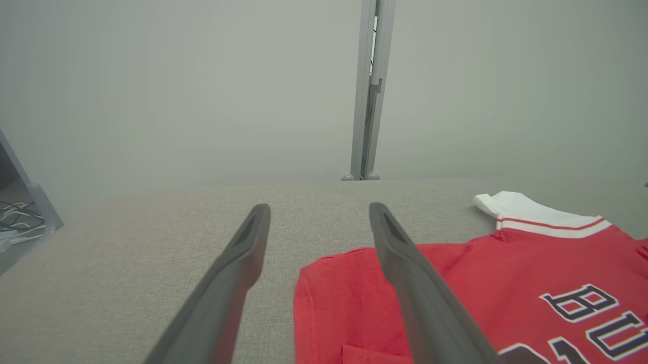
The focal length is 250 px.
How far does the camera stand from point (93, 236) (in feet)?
1.033

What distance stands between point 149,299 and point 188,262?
0.157 ft

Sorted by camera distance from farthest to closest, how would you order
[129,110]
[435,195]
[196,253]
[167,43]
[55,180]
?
[55,180], [129,110], [167,43], [435,195], [196,253]

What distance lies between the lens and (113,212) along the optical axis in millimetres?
366

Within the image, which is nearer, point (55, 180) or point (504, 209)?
point (504, 209)

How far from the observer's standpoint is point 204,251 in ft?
0.914

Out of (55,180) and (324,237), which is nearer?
(324,237)

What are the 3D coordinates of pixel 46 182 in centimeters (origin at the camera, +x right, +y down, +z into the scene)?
(-84.7, -3.1, 72.0)

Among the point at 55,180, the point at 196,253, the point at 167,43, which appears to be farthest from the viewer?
the point at 55,180

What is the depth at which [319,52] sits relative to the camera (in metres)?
0.576

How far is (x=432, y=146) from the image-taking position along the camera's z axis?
28.16 inches

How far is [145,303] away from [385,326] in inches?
8.33

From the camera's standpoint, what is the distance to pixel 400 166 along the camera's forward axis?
2.454 ft

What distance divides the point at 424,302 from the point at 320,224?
0.255 m

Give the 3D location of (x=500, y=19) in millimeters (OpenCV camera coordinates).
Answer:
(411, -402, 556)

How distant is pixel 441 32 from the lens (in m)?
0.570

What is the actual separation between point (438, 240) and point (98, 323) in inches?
13.47

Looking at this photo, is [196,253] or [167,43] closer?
[196,253]

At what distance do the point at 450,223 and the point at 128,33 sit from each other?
2.482 feet

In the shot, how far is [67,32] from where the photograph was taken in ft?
1.738

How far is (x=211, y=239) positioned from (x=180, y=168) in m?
0.518

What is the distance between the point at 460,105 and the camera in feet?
2.151

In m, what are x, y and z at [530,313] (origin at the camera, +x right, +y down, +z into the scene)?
(0.172, 0.101, 0.198)
